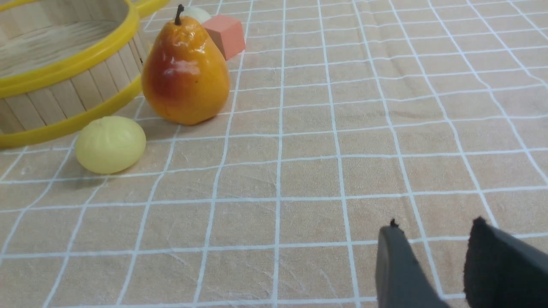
In this picture, how far from the camera is the spot at pixel (324, 19)? Use cm. Use a full sentence.
=> The estimated depth of the spot at pixel (324, 19) from the camera is 50.5 cm.
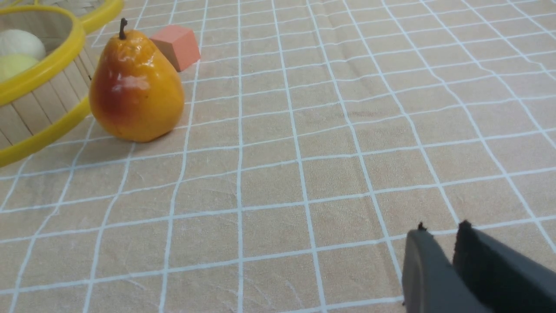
In this picture, how far from the camera is the spot at pixel (100, 298)? Use cm. Use a full sentence.
=> The estimated depth of the spot at pixel (100, 298) from the camera is 24.8 cm.
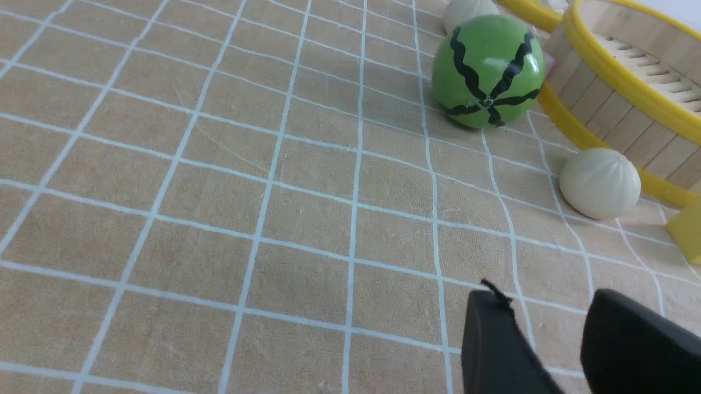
In this picture, how far from the camera is the spot at pixel (345, 347)? Use cm. Use a full sentence.
=> The estimated depth of the spot at pixel (345, 347) from the camera is 21.4 cm.
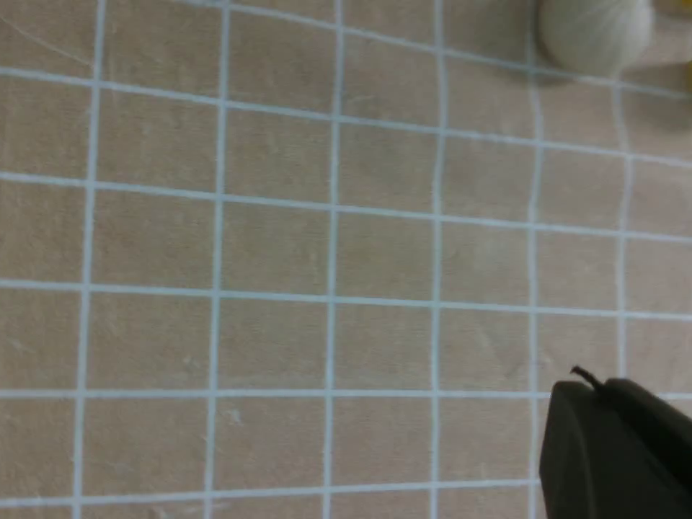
In this picture, how far from the camera is the spot at pixel (251, 65)? Use cm. Use a full sentence.
=> The estimated depth of the spot at pixel (251, 65) from the camera is 27.2 cm.
